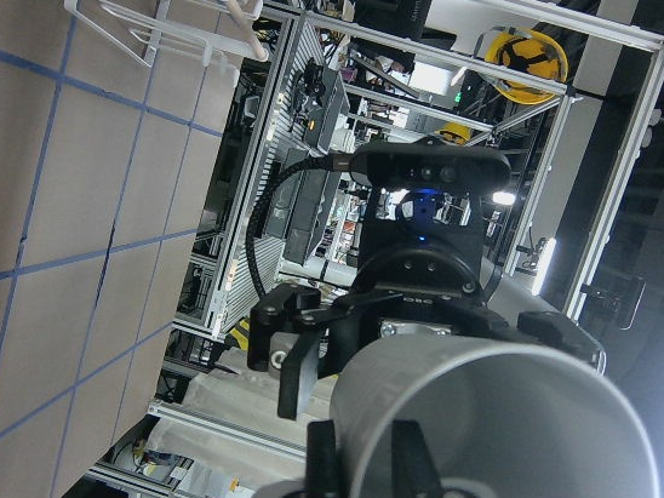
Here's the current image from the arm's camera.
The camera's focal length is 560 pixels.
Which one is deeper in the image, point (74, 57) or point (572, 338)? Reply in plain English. Point (74, 57) is further away.
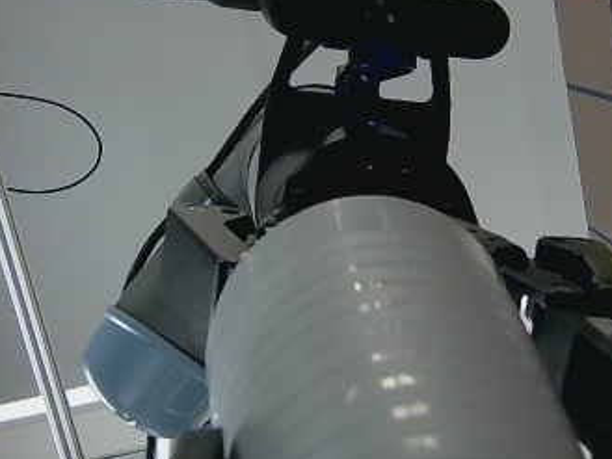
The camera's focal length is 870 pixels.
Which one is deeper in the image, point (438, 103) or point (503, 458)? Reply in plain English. Point (438, 103) is further away.
